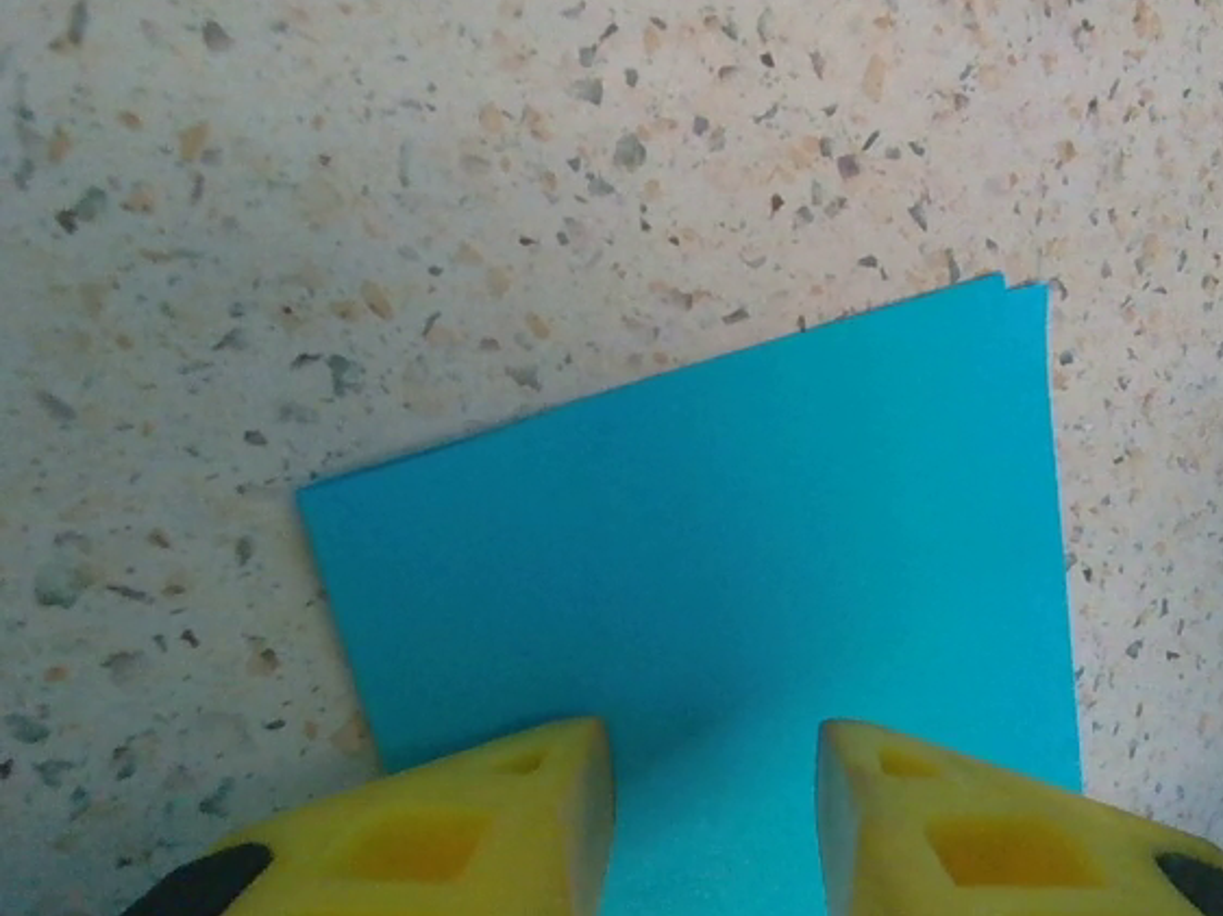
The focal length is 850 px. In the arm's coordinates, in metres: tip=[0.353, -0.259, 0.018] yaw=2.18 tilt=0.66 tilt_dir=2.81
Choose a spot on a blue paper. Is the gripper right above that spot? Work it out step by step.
Blue paper: at (747, 547)
Where the gripper would land: (675, 739)
Offset right in the image ≈ 0.010 m
Offset up in the image ≈ 0.023 m
Image right, in the arm's axes = (cos(yaw), sin(yaw)) = (cos(2.18), sin(2.18)) = (-0.572, 0.820)
Image up, in the arm's axes = (-sin(yaw), cos(yaw)) = (-0.820, -0.572)
Move = offset right × image right + offset up × image up = 0.010 × (-0.572, 0.820) + 0.023 × (-0.820, -0.572) = (-0.025, -0.005) m
Target = tip + move = (0.353, -0.259) + (-0.025, -0.005) = (0.328, -0.264) m
Length of the move = √((-0.025)² + (-0.005)²) = 0.025 m
Lined up (within 0.02 m)? 0.025 ≥ 0.02, so no
